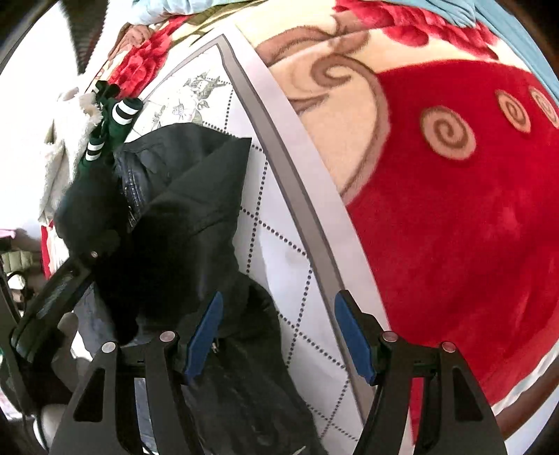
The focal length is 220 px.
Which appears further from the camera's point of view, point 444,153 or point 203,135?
point 203,135

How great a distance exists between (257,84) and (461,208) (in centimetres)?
22.5

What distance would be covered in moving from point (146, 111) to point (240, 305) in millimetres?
329

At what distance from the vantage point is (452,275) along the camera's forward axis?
123 millimetres

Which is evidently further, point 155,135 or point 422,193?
point 155,135

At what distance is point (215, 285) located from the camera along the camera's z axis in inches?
6.38

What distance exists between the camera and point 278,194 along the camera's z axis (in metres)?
0.170

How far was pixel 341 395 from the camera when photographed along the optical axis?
0.477 ft

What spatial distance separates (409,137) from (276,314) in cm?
18.5

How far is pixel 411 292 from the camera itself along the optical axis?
5.33 inches

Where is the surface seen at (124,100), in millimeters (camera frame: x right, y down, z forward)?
(-260, -230, 237)

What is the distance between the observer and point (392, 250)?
143mm

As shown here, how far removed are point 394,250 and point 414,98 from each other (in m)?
0.146

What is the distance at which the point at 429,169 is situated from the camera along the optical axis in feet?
0.445

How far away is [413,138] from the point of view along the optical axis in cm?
14.1

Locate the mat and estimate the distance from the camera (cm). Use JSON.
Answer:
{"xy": [280, 245], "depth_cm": 16.8}

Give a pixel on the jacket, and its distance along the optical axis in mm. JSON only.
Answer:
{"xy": [196, 196], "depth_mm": 168}

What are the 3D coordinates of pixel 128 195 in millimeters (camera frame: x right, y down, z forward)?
(-186, -52, 216)
